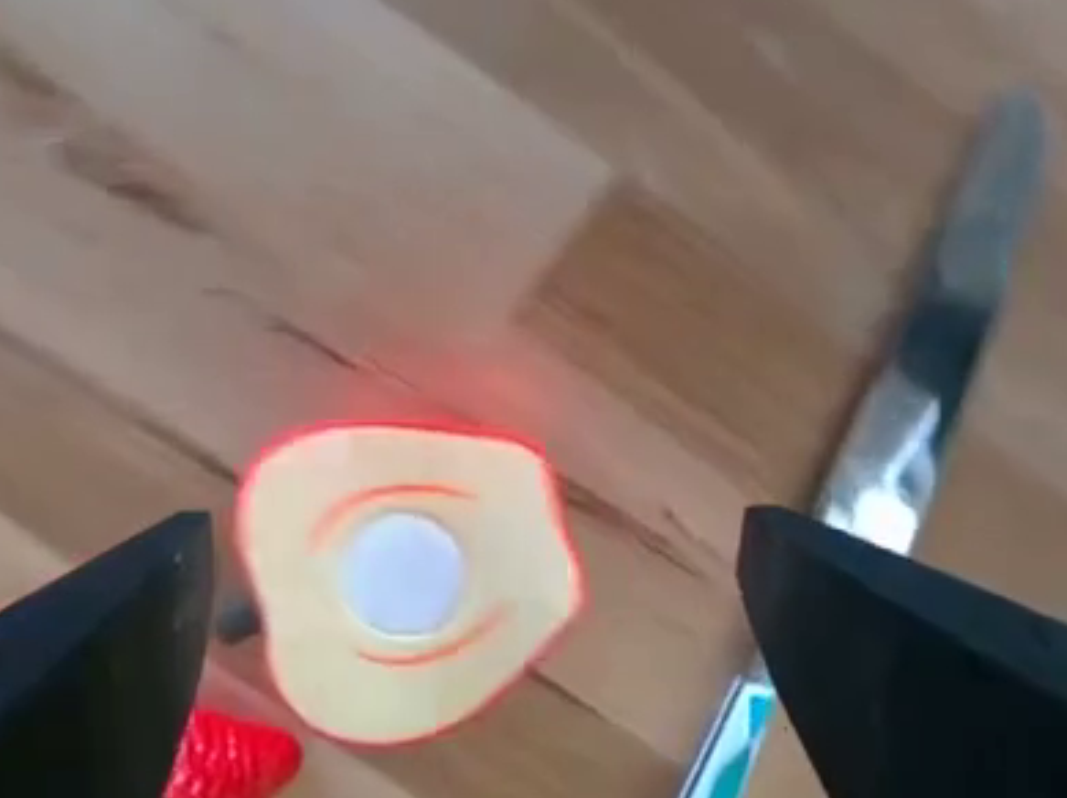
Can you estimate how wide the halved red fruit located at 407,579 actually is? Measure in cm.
5.0 centimeters

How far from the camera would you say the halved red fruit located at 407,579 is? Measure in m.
0.140 meters

